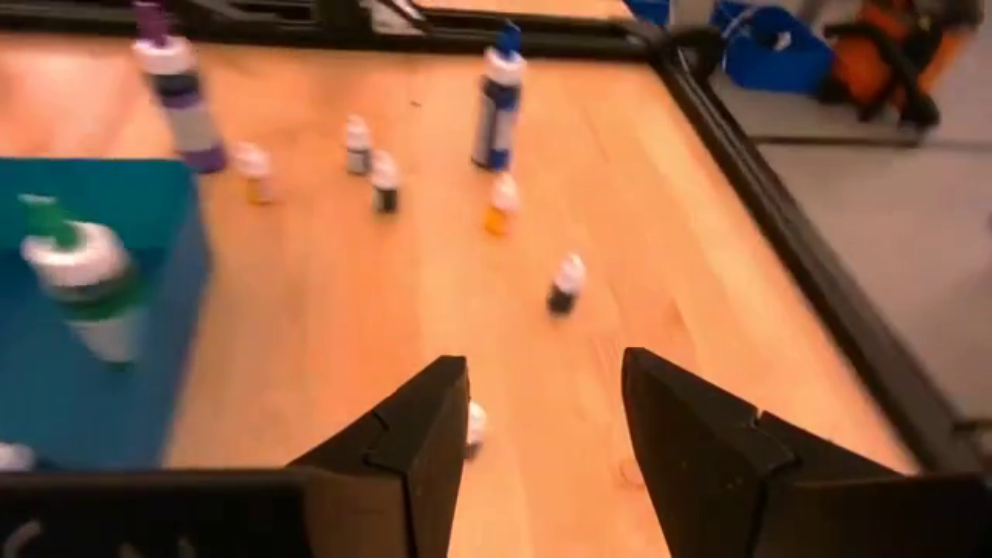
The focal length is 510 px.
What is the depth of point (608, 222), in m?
0.42
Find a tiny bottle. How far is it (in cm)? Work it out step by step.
Pixel: (504, 202)
Edge pixels: (496, 235), (511, 178)
Size in the image = sqrt((511 - 496)^2 + (235 - 178)^2) = 59 px
Actual size: about 4.5 cm
Distance from the camera = focal length * actual size / size in the image = 510 * 4.5 / 59 = 38.9 cm
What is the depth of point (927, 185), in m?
2.06
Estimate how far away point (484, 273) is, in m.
0.37
